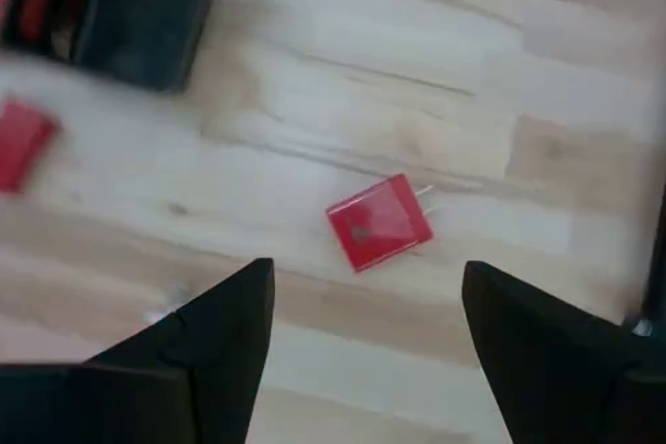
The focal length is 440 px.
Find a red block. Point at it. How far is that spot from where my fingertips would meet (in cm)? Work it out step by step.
Where the fingertips would meet: at (372, 278), depth ≈ 10.9 cm
Red block: at (379, 222), depth ≈ 27.6 cm
Ahead = object depth − fingertip depth = 27.6 − 10.9 = 16.7 cm
Right of the fingertips ≈ 2.0 cm
Down from the fingertips ≈ -0.7 cm
Straight-line distance = √(ahead² + right² + down²) = √(16.7² + 2.0² + (-0.7)²) = 16.8 cm
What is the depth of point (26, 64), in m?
0.315
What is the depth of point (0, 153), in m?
0.296
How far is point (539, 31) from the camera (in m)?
0.306
